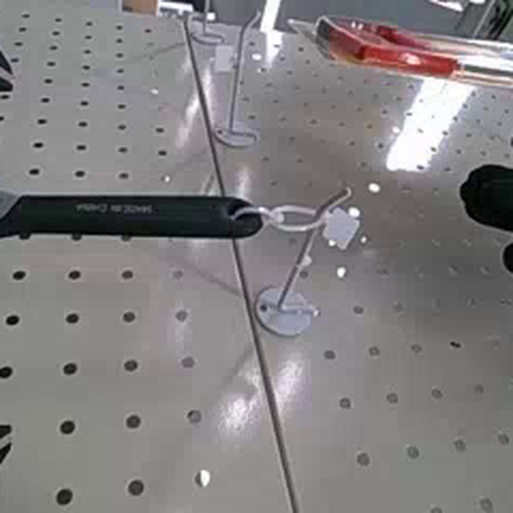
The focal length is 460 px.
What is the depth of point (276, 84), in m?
0.457
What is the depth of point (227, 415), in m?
0.227
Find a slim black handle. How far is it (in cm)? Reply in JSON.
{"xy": [135, 216], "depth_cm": 18.1}
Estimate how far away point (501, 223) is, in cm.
24.1
